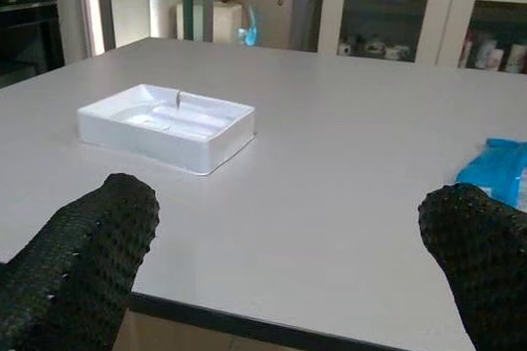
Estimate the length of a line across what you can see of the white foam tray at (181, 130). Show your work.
True size ≈ 17.0 cm
Edges: (81, 107), (245, 145)
Size in pixels = √((245 - 81)² + (145 - 107)²) = 168 px
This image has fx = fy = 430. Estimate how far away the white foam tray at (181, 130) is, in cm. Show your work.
Distance from the camera = focal length · true size / size in pixels = 430 · 17.0 / 168 = 43.5 cm
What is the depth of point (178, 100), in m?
0.472
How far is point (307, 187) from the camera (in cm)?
35.7
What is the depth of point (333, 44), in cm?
125.6
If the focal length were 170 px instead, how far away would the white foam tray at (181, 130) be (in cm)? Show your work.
Distance from the camera = focal length · true size / size in pixels = 170 · 17.0 / 168 = 17.2 cm
